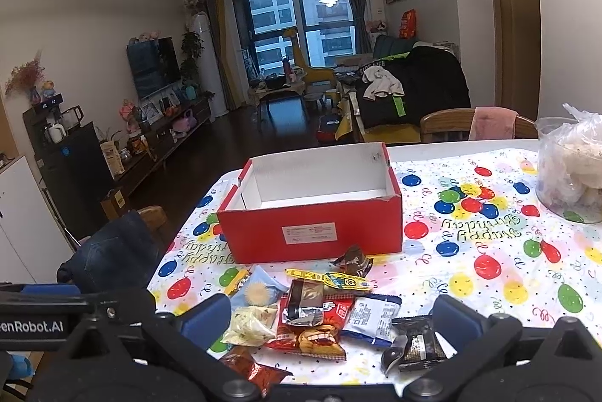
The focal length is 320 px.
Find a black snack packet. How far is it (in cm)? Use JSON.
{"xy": [424, 352], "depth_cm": 32.1}
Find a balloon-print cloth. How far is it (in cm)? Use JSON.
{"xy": [480, 238], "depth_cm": 49.4}
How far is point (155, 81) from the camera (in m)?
3.254
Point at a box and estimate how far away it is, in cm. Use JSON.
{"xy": [308, 214], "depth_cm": 45.7}
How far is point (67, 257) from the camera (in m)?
1.577
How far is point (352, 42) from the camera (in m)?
4.527
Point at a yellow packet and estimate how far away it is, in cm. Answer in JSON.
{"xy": [339, 281], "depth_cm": 42.9}
